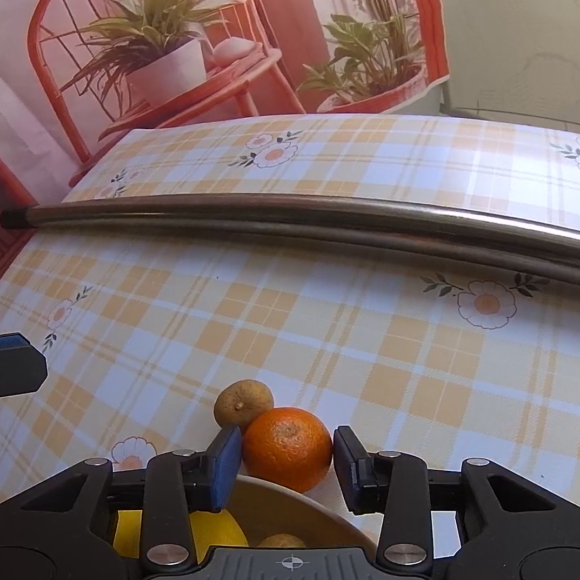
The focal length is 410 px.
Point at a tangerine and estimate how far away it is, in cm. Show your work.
Position in the image: (286, 442)
Endpoints: (275, 482), (301, 409)
Apparent size = sqrt((301 - 275)^2 + (482 - 409)^2) = 77 px
Real size ≈ 3.1 cm
Depth = focal length * real size / apparent size = 410 * 3.1 / 77 = 16.5 cm
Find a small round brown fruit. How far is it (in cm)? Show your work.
Position in the image: (244, 399)
Endpoints: (218, 423), (265, 385)
Apparent size = sqrt((265 - 218)^2 + (423 - 385)^2) = 60 px
Real size ≈ 2.8 cm
Depth = focal length * real size / apparent size = 410 * 2.8 / 60 = 19.1 cm
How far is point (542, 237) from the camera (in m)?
0.162
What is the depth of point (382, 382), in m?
0.185
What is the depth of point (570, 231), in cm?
15.7
